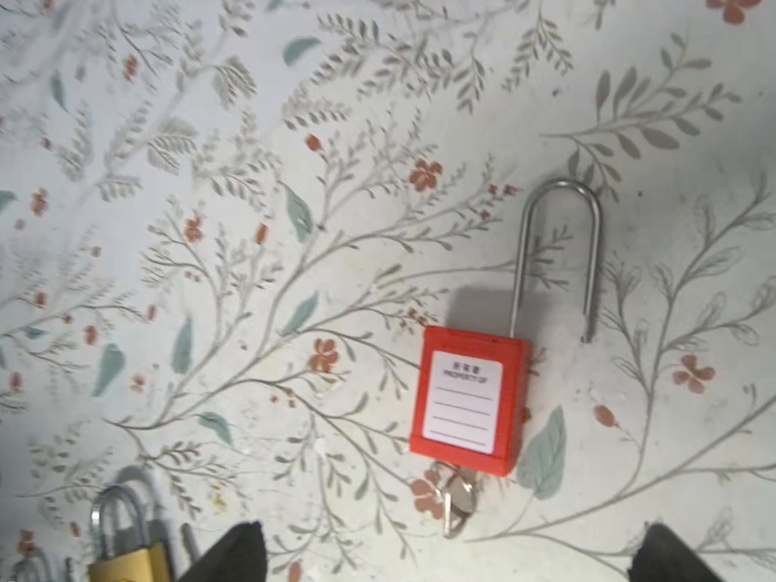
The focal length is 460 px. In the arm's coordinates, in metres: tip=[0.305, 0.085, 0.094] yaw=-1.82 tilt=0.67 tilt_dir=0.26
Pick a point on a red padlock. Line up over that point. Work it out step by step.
Red padlock: pixel (471, 367)
Going straight down, the gripper lands at: (523, 460)
Offset right in the image ≈ -0.016 m
Offset up in the image ≈ 0.031 m
Image right, in the arm's axes = (cos(yaw), sin(yaw)) = (cos(-1.82), sin(-1.82)) = (-0.247, -0.969)
Image up, in the arm's axes = (-sin(yaw), cos(yaw)) = (0.969, -0.247)
Move = offset right × image right + offset up × image up = -0.016 × (-0.247, -0.969) + 0.031 × (0.969, -0.247) = (0.034, 0.008) m
New position = tip + move = (0.305, 0.085) + (0.034, 0.008) = (0.339, 0.093) m
Distance to move = √(0.034² + 0.008²) = 0.035 m
Lined up before the move (within 0.02 m)? 0.035 ≥ 0.02, so no
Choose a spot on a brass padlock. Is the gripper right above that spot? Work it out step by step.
Brass padlock: pixel (129, 578)
Going straight down, the gripper lands at: (523, 460)
Offset right in the image ≈ -0.198 m
Offset up in the image ≈ -0.069 m
Image right, in the arm's axes = (cos(yaw), sin(yaw)) = (cos(-1.82), sin(-1.82)) = (-0.247, -0.969)
Image up, in the arm's axes = (-sin(yaw), cos(yaw)) = (0.969, -0.247)
Move = offset right × image right + offset up × image up = -0.198 × (-0.247, -0.969) + (-0.069) × (0.969, -0.247) = (-0.018, 0.209) m
New position = tip + move = (0.305, 0.085) + (-0.018, 0.209) = (0.287, 0.294) m
Distance to move = √((-0.018)² + 0.209²) = 0.210 m
Lined up (within 0.02 m)? 0.210 ≥ 0.02, so no
